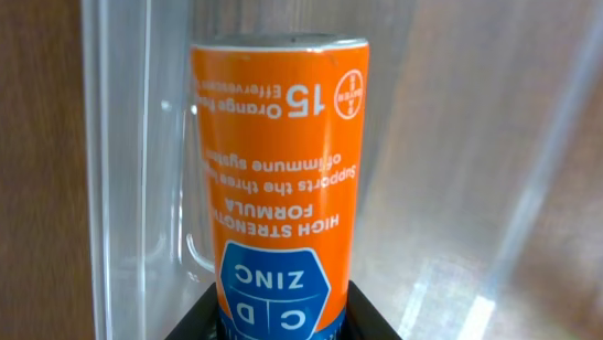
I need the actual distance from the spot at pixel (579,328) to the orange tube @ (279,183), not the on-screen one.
Roughly 347 mm.
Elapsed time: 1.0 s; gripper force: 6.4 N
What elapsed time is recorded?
The recorded elapsed time is 1.0 s.
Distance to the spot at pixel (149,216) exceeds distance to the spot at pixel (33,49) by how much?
38 mm more distance.
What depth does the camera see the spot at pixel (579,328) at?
291 mm.
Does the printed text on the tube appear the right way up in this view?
No, the printed text appears upside down.
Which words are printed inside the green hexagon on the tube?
The hexagon on the tube is blue rather than green, and it bears the word "ZINC" and the letters "C" and "D".
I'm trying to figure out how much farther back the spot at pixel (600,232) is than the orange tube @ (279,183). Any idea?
About 201 mm.
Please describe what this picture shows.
The picture shows an orange tube of effervescent tablets with a blue hexagonal emblem, seen upside down at the dark gripper's tips, with a pale surface and brown areas behind it.
